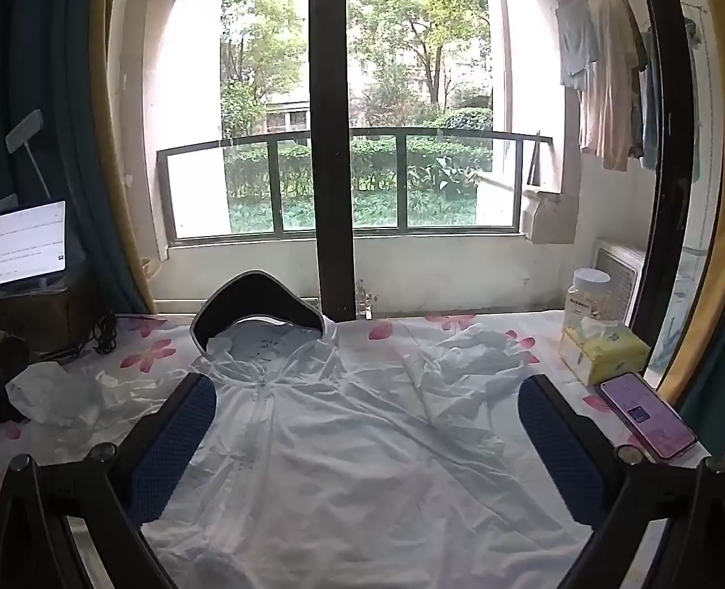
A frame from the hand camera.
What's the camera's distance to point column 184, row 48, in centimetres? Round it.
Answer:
About 153 centimetres from the camera.
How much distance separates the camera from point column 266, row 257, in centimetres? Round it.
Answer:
Depth: 201 centimetres.
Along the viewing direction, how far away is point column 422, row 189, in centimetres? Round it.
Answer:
About 199 centimetres from the camera.
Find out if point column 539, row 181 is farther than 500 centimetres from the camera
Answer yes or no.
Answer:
No.
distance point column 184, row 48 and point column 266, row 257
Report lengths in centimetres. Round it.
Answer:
142 centimetres or so.
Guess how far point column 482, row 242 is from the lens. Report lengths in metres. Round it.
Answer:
It's 1.97 metres away.
